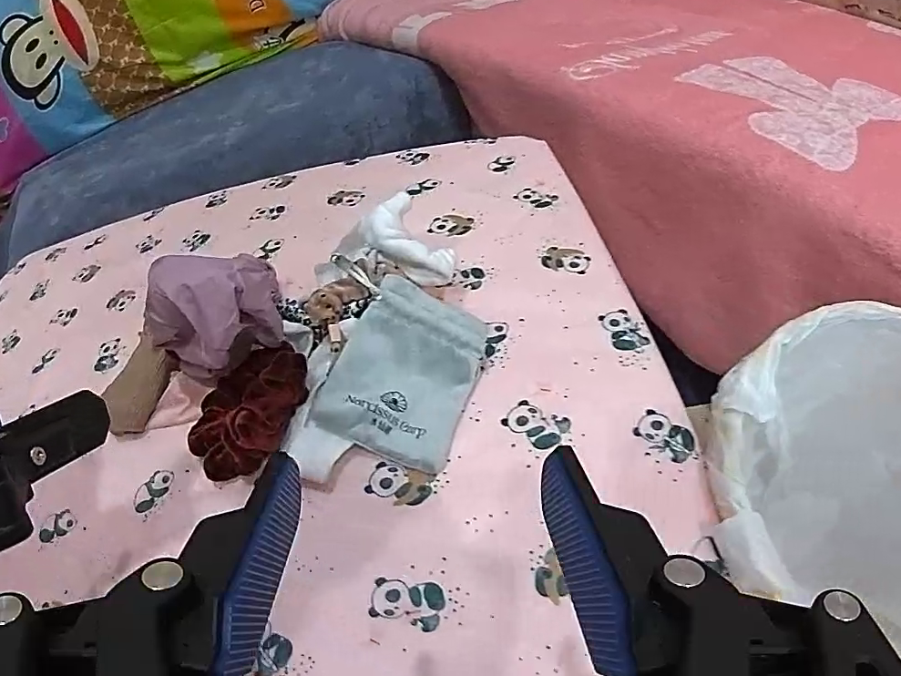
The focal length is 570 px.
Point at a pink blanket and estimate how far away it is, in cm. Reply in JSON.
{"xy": [783, 155], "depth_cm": 37.2}
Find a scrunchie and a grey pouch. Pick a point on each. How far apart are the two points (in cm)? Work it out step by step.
Scrunchie: pixel (245, 409), depth ≈ 28.5 cm
Grey pouch: pixel (400, 391), depth ≈ 30.4 cm
Difference in the image plane ≈ 8.1 cm
Depth difference = 30.4 - 28.5 = 1.9 cm
Total distance = √(difference in the image plane² + depth difference²) = √(8.1² + 1.9²) = 8.3 cm
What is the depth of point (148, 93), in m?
0.901
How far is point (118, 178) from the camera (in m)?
0.672
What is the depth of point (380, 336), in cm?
30.9
